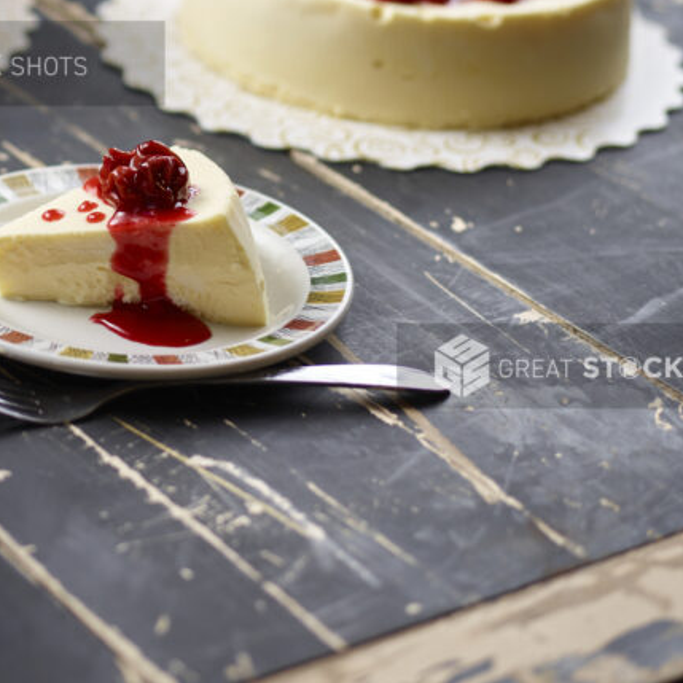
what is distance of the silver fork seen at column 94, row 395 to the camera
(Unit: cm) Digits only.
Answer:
108
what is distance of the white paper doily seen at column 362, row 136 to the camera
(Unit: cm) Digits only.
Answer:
128
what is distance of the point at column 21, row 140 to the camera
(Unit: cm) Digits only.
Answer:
127
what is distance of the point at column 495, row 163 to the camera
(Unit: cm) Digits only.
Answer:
126
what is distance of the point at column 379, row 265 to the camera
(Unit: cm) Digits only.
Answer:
118
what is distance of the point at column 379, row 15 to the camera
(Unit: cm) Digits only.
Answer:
127
